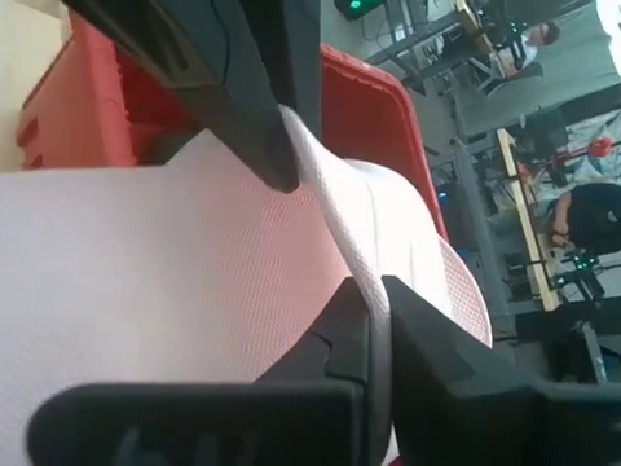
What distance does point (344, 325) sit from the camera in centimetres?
7.5

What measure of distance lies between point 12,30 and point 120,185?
404mm

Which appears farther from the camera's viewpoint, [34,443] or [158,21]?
[158,21]

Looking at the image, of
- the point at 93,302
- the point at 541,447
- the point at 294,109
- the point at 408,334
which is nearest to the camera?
the point at 541,447

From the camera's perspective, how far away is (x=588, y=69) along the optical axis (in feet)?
12.510

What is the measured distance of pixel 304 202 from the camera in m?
0.138

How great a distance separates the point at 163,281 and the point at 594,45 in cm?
486.4

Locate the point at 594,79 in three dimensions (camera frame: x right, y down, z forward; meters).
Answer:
(2.645, -1.426, 3.791)

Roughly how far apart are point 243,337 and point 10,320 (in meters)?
0.068

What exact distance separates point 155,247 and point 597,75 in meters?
4.772

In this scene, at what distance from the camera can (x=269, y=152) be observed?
0.108m

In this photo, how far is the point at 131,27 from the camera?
0.076 meters

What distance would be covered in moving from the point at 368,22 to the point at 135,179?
4147 mm

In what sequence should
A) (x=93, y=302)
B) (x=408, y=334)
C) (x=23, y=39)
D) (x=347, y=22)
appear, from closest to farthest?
(x=408, y=334) → (x=93, y=302) → (x=23, y=39) → (x=347, y=22)

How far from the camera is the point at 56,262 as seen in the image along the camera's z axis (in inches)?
5.26

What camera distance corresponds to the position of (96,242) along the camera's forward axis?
0.453 ft

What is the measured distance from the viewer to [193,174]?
0.148 meters

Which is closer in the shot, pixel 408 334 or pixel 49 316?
pixel 408 334

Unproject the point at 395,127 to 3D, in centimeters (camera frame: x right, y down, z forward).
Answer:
(11.7, -14.5, 57.5)

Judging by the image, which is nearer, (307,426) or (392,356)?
(307,426)

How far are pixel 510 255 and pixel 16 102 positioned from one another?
10.729ft

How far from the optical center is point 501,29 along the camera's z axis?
333.7cm

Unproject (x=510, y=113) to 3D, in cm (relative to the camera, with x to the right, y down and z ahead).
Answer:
(200.4, -119.8, 412.5)
